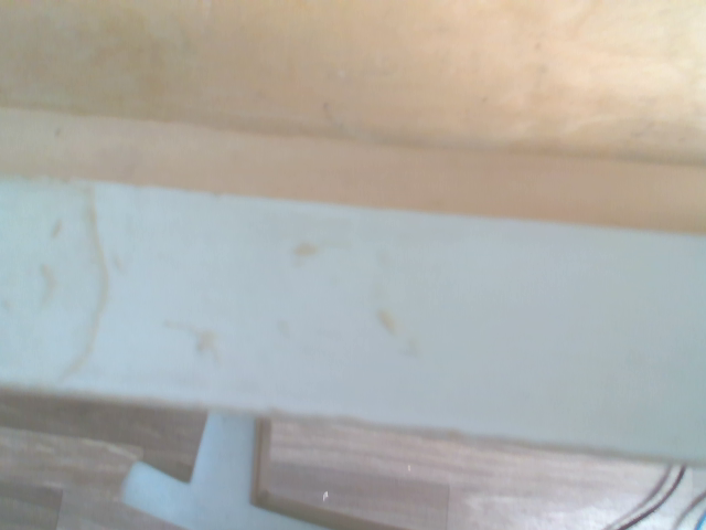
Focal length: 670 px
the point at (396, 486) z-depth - 35.0 inches
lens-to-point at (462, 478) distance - 34.8 inches
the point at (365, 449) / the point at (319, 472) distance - 2.7 inches
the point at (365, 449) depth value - 35.4 inches
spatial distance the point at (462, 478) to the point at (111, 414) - 18.9 inches
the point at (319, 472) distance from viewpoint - 35.4 inches
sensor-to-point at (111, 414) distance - 36.3 inches
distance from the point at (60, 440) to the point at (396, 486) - 18.1 inches
